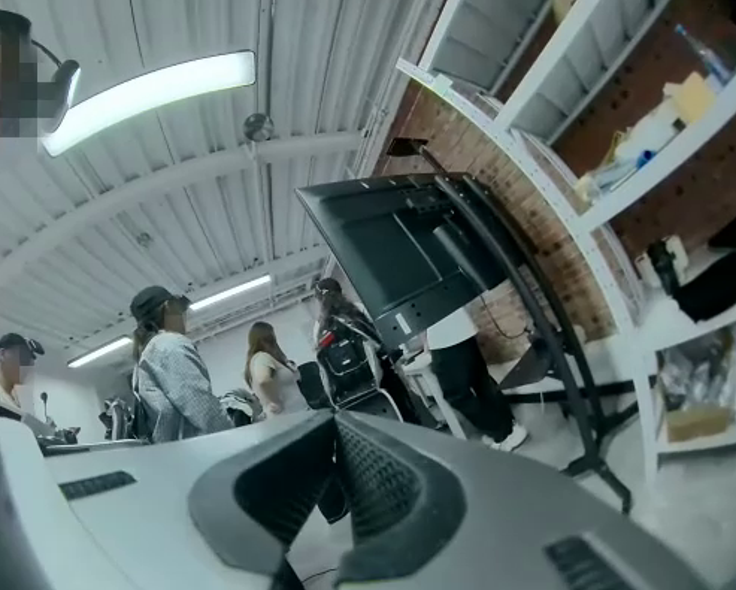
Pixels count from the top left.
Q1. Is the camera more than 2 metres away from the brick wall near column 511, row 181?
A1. No.

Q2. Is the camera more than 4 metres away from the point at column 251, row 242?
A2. No.

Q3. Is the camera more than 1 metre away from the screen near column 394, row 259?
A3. No.

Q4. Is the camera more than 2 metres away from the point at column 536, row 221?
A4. No.

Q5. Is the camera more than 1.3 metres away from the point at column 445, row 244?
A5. No.

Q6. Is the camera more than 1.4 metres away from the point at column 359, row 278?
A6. No.

